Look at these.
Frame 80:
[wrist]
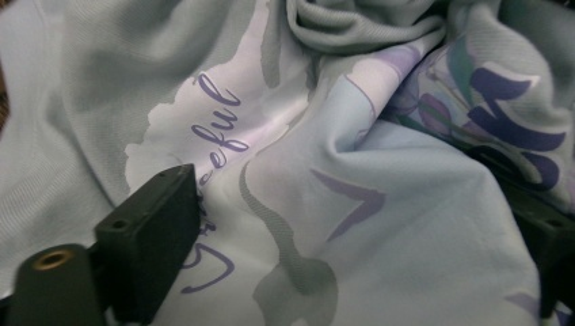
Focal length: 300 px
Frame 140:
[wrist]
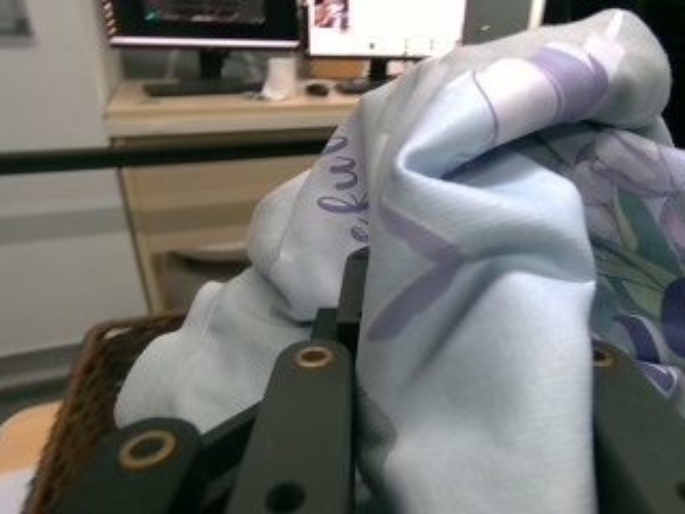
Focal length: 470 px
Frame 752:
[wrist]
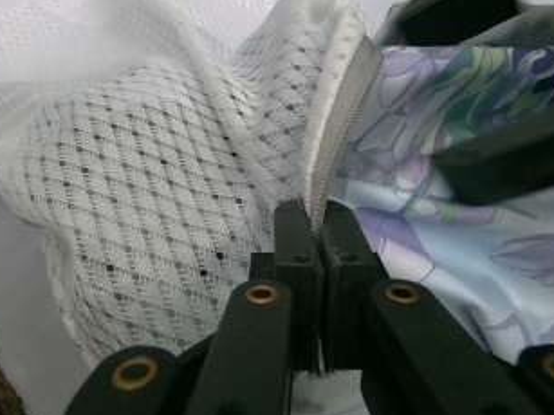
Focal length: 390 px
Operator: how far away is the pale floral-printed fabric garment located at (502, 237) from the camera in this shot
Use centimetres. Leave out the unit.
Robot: 11.4
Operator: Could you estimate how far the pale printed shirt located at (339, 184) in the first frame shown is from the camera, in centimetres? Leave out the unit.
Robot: 8.2
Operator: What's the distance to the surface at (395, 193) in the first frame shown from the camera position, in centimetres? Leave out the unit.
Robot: 7.7
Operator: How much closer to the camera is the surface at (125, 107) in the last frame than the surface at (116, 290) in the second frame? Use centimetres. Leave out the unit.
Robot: 133.0
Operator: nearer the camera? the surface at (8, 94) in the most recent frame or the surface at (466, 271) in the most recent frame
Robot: surface at (466, 271) in the most recent frame
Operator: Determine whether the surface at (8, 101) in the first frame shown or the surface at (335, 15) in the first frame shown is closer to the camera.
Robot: surface at (335, 15) in the first frame shown
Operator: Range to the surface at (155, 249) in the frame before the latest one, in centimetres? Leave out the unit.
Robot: 144.2
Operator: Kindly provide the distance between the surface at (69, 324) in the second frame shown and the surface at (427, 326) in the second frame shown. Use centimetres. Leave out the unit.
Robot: 164.9
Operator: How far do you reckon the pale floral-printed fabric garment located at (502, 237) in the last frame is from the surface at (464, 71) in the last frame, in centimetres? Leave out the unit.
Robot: 5.3
